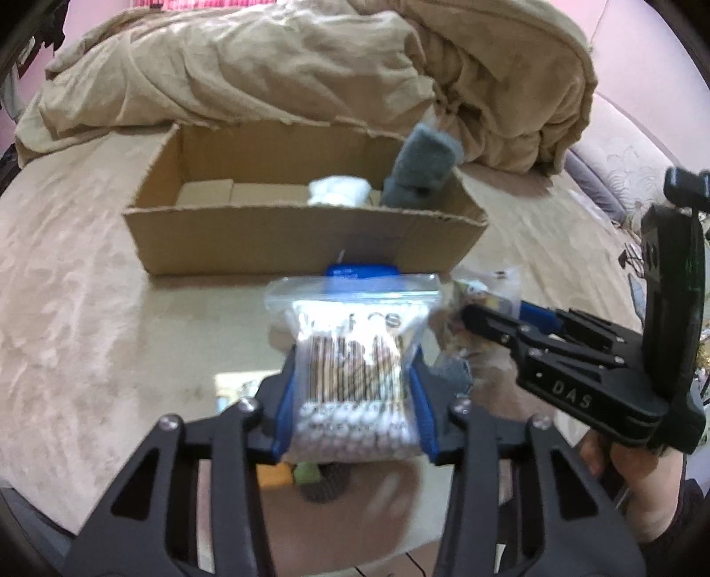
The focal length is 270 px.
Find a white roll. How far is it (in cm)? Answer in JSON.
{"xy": [337, 191], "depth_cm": 20.7}
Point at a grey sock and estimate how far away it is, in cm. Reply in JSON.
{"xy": [422, 169], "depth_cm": 19.4}
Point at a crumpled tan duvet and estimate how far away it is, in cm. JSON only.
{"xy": [311, 67], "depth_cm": 25.6}
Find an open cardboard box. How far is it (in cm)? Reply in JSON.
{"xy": [302, 240], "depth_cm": 16.2}
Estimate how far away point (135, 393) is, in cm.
11.7
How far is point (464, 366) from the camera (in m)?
0.142
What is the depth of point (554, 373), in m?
0.090
